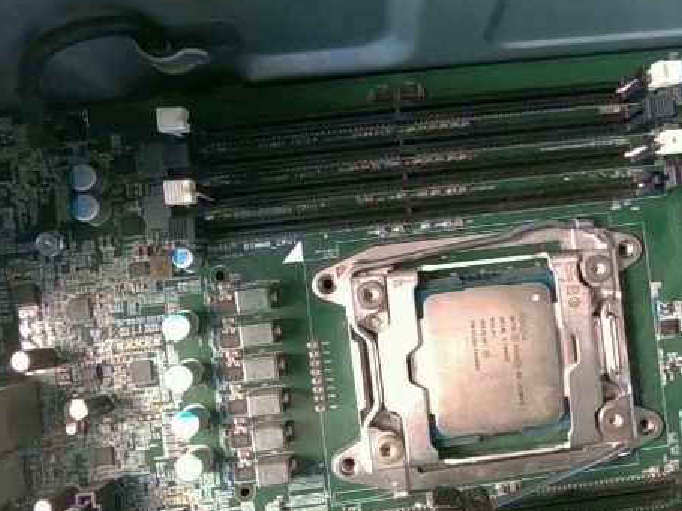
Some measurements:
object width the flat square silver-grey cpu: 44 millimeters
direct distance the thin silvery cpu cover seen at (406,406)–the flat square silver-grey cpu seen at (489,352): 29 millimeters
